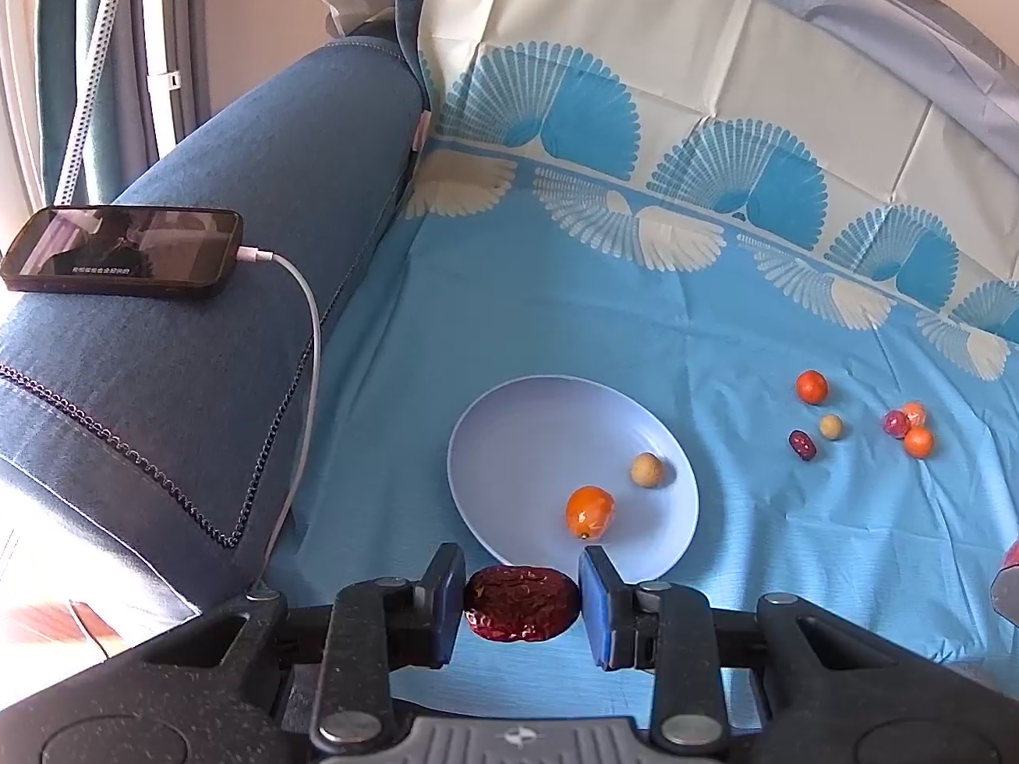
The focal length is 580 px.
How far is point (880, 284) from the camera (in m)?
0.779
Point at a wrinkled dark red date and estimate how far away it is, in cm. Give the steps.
Pixel: (509, 603)
Edge pixels: (521, 566), (521, 641)
Size in pixels = 641 - 566 = 75 px
Actual size ≈ 1.9 cm
Distance from the camera = focal length · actual size / size in pixels = 580 · 1.9 / 75 = 14.7 cm
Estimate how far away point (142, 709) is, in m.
0.054
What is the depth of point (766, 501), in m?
0.470
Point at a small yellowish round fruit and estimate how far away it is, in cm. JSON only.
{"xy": [648, 468], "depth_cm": 44.9}
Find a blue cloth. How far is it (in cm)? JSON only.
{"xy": [479, 296], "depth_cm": 56.5}
